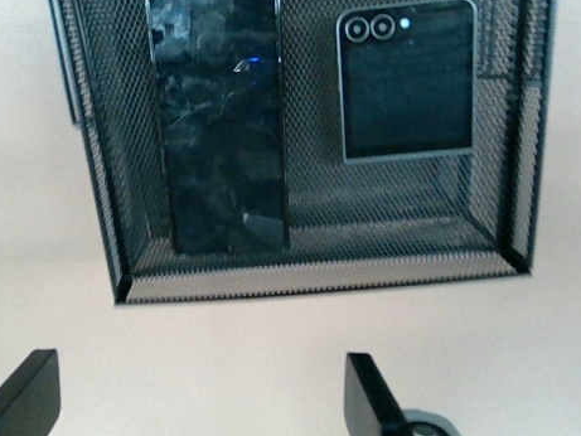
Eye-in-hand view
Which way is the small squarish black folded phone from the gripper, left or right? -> right
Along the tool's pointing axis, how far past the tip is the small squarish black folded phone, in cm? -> 10.7
